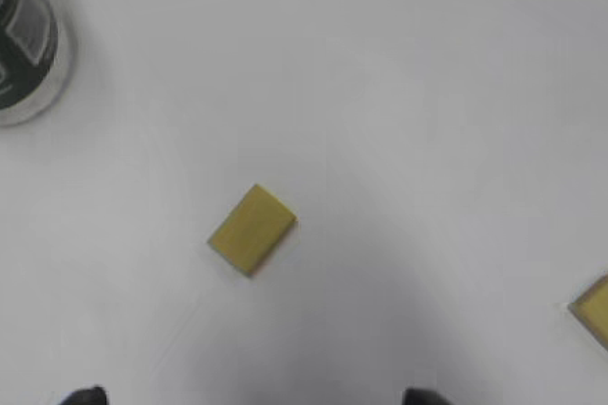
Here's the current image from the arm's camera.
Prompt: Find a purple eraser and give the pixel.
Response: Not in this picture.

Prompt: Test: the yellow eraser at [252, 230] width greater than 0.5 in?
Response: Yes.

